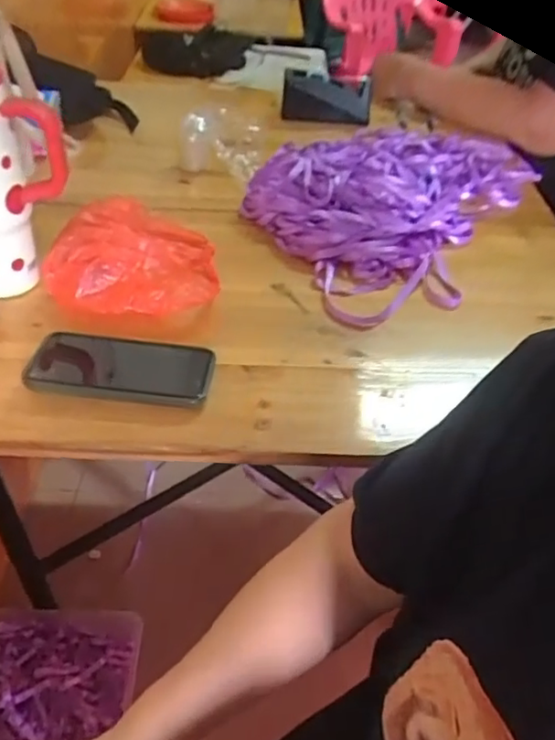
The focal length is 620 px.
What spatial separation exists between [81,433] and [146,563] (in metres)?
0.91

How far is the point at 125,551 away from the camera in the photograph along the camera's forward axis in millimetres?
1332

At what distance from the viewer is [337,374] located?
598 mm

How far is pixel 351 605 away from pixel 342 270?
396 mm

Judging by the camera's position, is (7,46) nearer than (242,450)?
No

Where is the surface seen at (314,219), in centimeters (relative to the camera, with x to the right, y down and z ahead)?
(4.3, -17.8, 73.1)

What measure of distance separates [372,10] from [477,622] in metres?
2.77

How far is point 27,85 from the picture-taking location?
77.8 cm

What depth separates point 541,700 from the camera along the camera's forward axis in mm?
256

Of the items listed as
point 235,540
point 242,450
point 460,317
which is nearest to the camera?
point 242,450

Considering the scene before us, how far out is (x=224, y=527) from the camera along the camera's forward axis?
1389 millimetres

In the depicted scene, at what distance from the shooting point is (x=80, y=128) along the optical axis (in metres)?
0.95

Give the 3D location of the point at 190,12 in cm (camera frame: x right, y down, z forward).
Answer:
(-27.5, -113.2, 195.8)

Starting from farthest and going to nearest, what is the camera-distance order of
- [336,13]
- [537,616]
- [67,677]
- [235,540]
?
[336,13], [235,540], [67,677], [537,616]

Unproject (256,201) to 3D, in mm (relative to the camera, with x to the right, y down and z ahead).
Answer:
(-26, -210, 772)

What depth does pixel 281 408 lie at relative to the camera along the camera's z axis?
1.847 feet

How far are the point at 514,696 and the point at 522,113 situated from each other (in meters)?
1.12

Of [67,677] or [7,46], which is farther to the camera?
[67,677]

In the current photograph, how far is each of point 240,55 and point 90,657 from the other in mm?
1696

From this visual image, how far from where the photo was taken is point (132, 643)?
1.02m

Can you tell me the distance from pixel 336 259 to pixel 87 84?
568 mm

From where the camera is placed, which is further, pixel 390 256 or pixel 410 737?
pixel 390 256

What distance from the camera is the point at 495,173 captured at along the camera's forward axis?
881 mm
